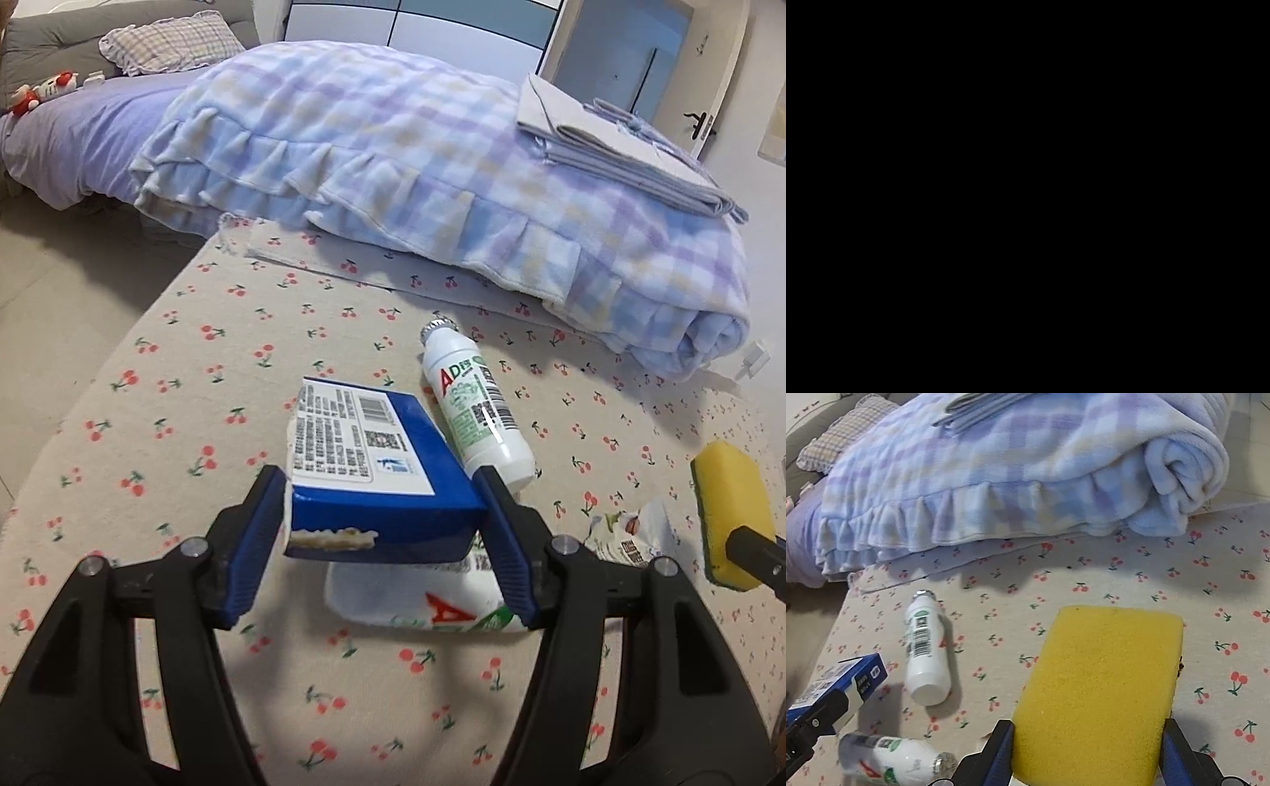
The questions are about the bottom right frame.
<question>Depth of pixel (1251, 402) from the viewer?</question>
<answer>roughly 1703 mm</answer>
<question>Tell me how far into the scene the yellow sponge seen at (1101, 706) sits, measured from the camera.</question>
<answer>roughly 107 mm</answer>
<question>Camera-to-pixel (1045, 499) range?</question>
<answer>roughly 266 mm</answer>
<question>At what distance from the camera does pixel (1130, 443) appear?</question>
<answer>roughly 189 mm</answer>
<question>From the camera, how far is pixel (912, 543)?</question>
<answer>roughly 340 mm</answer>
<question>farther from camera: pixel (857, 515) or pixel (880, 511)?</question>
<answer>pixel (857, 515)</answer>
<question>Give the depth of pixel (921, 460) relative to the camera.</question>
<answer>roughly 318 mm</answer>
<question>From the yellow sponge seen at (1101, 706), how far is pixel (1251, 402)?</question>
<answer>roughly 2796 mm</answer>
